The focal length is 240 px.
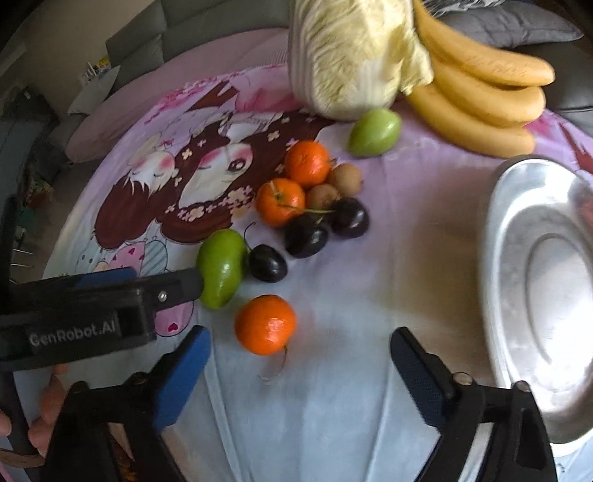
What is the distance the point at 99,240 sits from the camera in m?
0.236

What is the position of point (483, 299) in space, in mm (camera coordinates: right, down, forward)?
(97, 28, 95)

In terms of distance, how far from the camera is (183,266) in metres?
0.189

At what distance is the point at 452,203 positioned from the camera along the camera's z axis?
15.8 centimetres

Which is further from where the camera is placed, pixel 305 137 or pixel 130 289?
pixel 305 137

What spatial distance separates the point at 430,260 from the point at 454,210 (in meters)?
0.049

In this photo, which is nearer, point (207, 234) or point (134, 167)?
point (207, 234)

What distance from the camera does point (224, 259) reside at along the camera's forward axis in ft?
0.503

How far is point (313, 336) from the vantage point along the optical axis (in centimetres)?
13.9

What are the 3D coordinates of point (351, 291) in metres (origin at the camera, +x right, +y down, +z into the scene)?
(0.034, 0.031, 0.147)

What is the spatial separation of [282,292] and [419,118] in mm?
216

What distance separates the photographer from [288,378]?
12.9cm

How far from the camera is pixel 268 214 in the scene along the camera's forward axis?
6.79 inches

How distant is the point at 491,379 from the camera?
94mm

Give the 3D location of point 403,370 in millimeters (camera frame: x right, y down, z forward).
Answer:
(47, 56, 87)

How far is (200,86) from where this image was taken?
1.289 feet

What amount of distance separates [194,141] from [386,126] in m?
0.224

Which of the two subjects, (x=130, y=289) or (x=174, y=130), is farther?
(x=174, y=130)

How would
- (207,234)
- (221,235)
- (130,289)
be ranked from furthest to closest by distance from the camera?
(207,234) → (221,235) → (130,289)

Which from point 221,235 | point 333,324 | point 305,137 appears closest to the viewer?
point 333,324

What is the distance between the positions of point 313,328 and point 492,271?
0.112m

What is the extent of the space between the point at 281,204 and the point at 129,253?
180mm

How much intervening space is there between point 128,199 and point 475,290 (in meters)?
0.368
